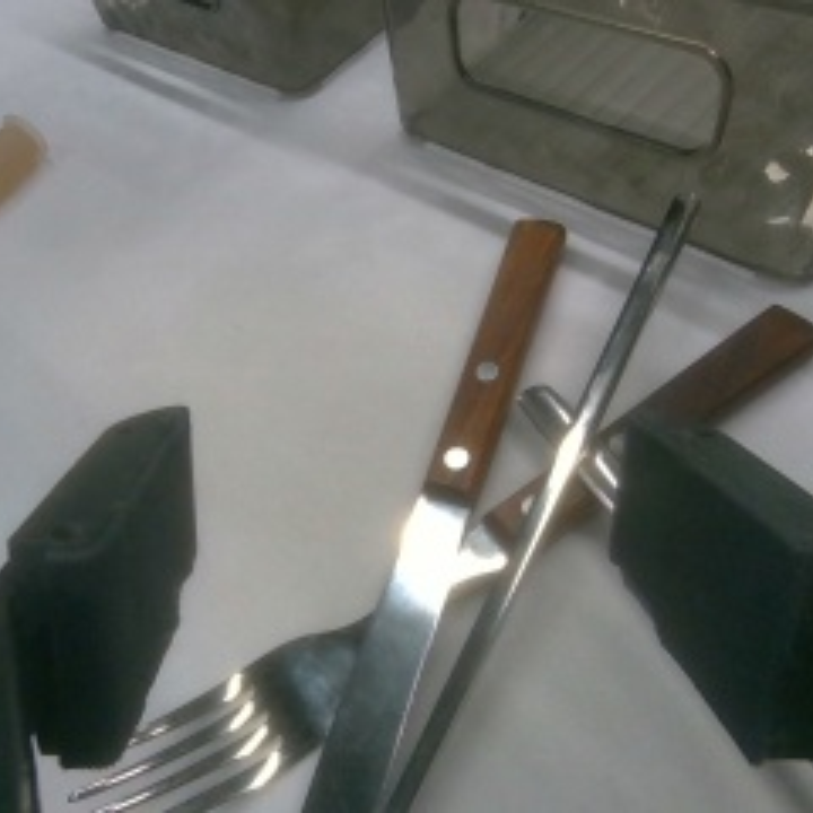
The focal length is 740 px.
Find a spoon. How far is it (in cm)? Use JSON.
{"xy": [8, 160], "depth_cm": 30.0}
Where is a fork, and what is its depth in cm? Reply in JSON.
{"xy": [252, 726], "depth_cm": 16.1}
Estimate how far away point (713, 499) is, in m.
0.079
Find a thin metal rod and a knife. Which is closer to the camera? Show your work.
Thin metal rod: pixel (669, 238), depth ≈ 19.6 cm
Knife: pixel (360, 746), depth ≈ 15.0 cm
Compare the depths: 15.0 < 19.6
Closer to the camera: knife
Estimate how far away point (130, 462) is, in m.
0.084
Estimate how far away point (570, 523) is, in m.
0.170
